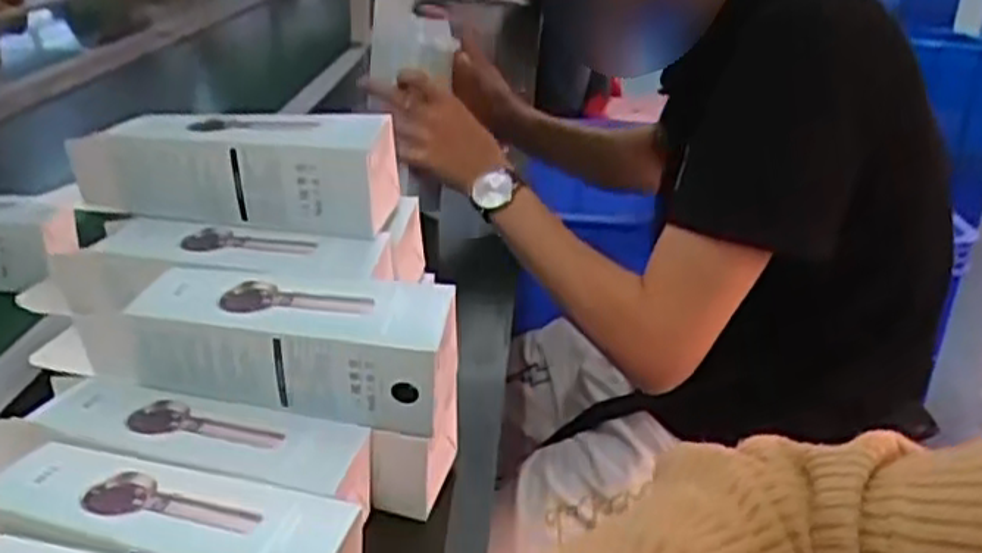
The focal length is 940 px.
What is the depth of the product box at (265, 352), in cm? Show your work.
Endpoints: (76, 316), (439, 377)
Real size ≈ 19.5 cm
Size in pixels = √((439 - 76)² + (377 - 316)²) = 368 px
Depth = focal length · real size / size in pixels = 940 · 19.5 / 368 = 49.8 cm
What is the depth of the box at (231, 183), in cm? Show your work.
Endpoints: (73, 175), (397, 175)
Real size ≈ 19.2 cm
Size in pixels = 397 - 73 = 324 px
Depth = focal length · real size / size in pixels = 940 · 19.2 / 324 = 55.7 cm
